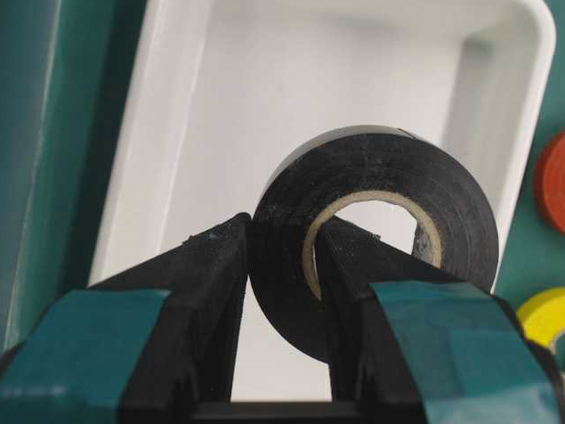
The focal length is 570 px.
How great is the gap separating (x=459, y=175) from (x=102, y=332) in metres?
0.093

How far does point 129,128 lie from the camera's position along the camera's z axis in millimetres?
331

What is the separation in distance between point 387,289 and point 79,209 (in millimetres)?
313

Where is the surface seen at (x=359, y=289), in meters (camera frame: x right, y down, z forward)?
(0.014, 0.014, 0.103)

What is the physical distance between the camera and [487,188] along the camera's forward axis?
326 mm

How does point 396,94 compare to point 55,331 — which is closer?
point 55,331

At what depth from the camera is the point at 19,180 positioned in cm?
37.2

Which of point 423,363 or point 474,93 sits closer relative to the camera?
point 423,363

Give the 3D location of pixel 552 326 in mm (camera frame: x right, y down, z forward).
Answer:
(159, 67, 334)

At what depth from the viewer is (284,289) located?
152 mm

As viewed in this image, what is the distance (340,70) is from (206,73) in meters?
0.085

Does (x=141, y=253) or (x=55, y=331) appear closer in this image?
(x=55, y=331)

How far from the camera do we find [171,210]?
1.197 feet

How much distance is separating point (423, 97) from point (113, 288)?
0.288 m

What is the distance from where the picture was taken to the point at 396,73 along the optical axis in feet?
1.152

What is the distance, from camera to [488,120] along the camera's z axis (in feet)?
1.111

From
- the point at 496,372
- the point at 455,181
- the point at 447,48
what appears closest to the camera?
the point at 496,372

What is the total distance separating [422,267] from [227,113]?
264 millimetres

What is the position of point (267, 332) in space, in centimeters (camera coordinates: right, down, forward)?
(-1.0, 7.7, 36.4)

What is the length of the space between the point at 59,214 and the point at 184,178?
0.089 metres

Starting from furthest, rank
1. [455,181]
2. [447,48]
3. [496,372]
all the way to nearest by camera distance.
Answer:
[447,48] > [455,181] > [496,372]

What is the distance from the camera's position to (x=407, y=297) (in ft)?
0.328

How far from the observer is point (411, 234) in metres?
0.354
